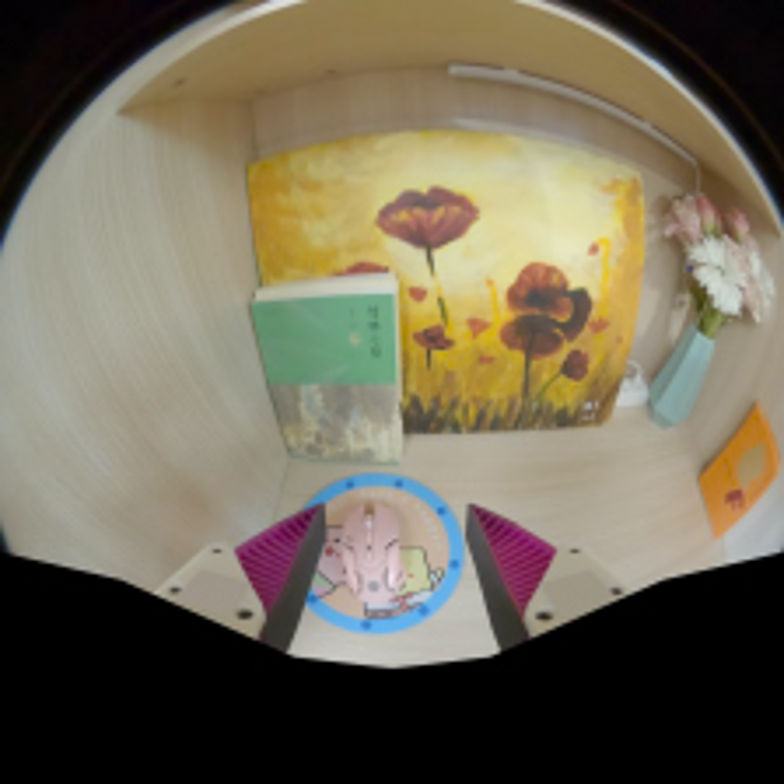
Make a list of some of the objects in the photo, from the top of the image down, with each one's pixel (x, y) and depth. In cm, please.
yellow poppy painting: [516, 260]; 30.1 cm
green book: [327, 344]; 33.4 cm
white plastic adapter: [631, 390]; 42.3 cm
pink toy: [369, 530]; 32.0 cm
blue round mat: [456, 547]; 32.3 cm

